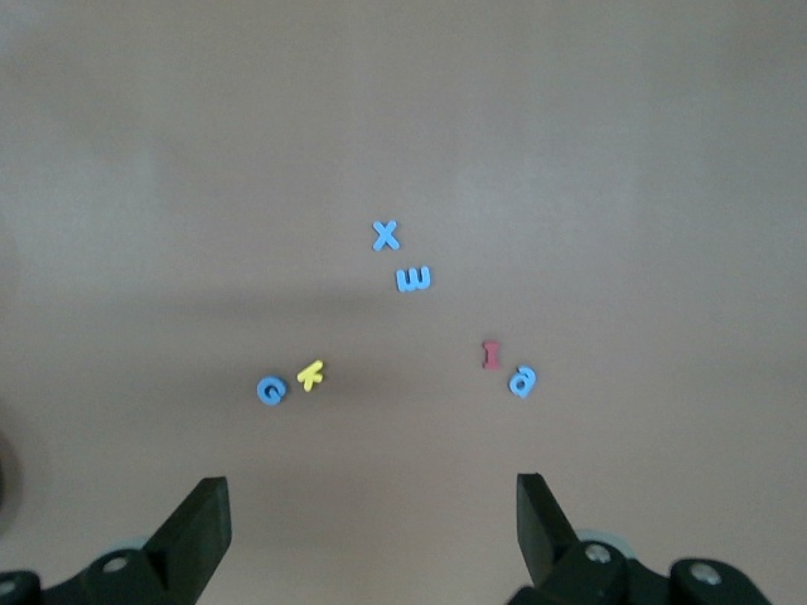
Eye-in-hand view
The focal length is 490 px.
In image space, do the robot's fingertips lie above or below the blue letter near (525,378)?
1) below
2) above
1

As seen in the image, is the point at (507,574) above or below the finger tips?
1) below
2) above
1

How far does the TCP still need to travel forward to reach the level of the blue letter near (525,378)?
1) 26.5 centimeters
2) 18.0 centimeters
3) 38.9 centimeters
3

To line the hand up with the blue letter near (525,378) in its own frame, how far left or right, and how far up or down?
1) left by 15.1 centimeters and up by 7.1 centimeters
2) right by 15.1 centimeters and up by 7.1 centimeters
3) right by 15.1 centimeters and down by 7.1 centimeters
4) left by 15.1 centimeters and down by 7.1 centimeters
3

